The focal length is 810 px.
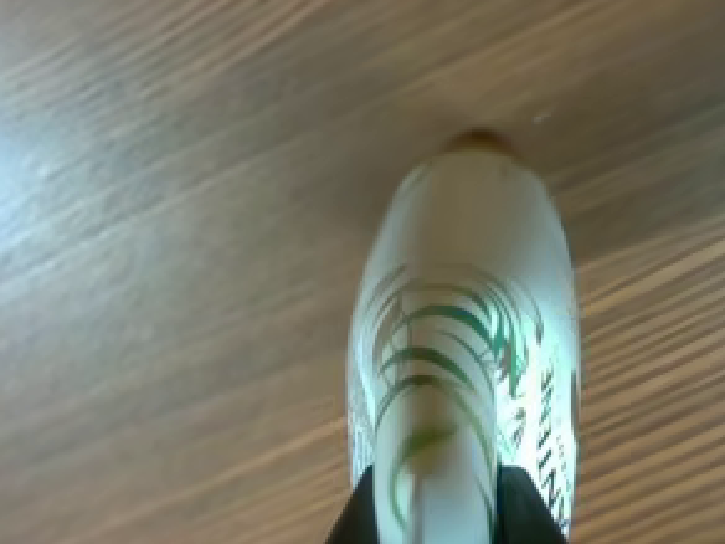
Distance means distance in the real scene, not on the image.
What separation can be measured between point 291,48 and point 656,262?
13.1 cm

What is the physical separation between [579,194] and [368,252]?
70 millimetres

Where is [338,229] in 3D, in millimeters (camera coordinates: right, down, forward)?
(-7, -14, 262)

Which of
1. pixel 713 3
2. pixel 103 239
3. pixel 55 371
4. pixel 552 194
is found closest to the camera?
pixel 713 3

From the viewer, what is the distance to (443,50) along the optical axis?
23.6cm

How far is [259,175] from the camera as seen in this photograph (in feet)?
0.855

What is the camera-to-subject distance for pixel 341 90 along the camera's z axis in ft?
0.807

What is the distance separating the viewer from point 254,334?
28.1cm

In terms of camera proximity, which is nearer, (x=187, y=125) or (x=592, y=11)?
(x=592, y=11)

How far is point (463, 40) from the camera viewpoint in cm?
23.4

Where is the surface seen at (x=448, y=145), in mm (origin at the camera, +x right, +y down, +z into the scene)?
(27, -39, 246)

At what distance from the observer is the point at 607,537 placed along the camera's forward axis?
285 millimetres

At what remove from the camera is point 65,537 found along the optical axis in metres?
0.326

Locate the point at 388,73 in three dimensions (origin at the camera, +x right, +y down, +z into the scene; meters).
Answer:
(0.008, -0.060, 0.241)

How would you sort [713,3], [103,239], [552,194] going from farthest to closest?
[103,239], [552,194], [713,3]

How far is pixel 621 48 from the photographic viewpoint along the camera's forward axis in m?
0.226

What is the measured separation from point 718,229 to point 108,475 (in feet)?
0.757

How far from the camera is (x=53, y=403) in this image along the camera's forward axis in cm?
30.5

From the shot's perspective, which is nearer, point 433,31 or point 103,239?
point 433,31

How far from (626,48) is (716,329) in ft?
0.313

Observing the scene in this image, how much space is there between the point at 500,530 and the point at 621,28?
18.7 centimetres

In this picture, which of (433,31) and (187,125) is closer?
(433,31)

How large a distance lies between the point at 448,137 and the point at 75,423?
17.0 centimetres
